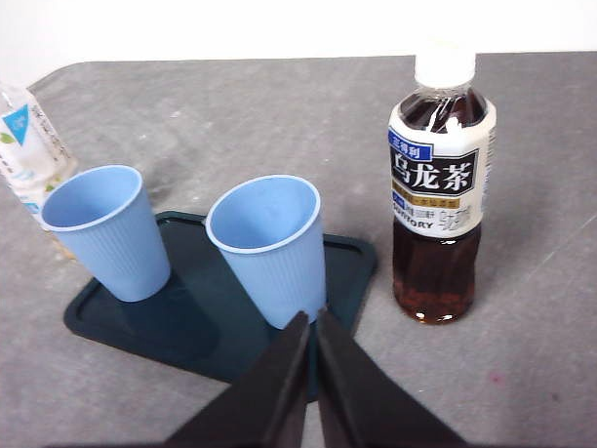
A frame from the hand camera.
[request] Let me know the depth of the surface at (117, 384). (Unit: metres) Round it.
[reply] About 0.36 m.
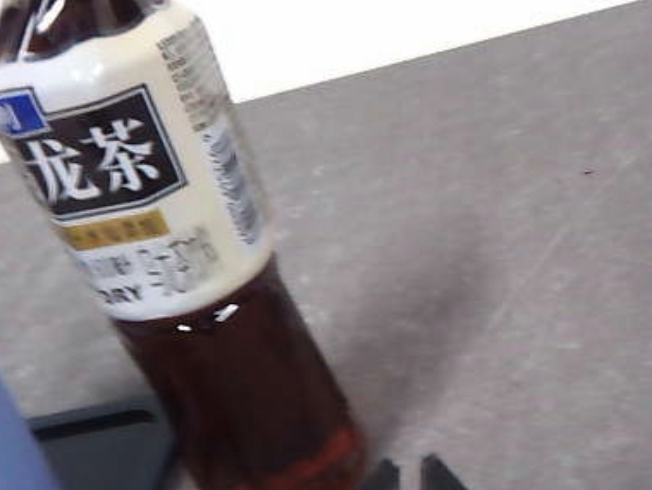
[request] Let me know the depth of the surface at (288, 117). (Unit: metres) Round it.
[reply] About 0.65 m.
